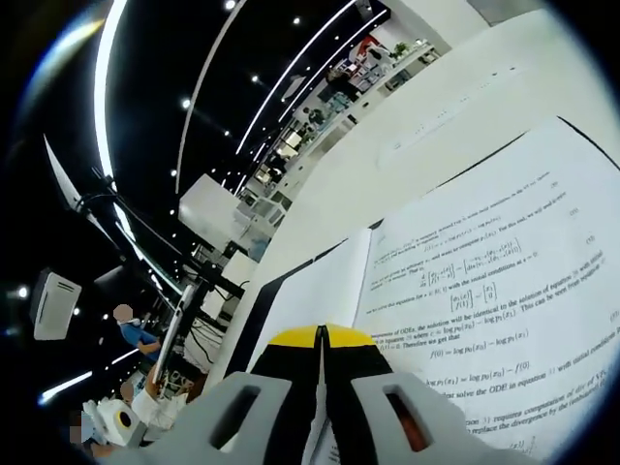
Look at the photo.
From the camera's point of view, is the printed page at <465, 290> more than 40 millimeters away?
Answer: Yes.
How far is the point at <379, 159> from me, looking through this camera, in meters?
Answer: About 0.321 meters.
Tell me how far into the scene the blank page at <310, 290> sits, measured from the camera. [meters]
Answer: About 0.232 meters.
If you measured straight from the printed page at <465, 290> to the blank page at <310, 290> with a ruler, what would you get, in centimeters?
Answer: About 17.6 centimeters.
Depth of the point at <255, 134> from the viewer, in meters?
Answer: About 5.145 meters.
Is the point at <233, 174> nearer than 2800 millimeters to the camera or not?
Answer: No.
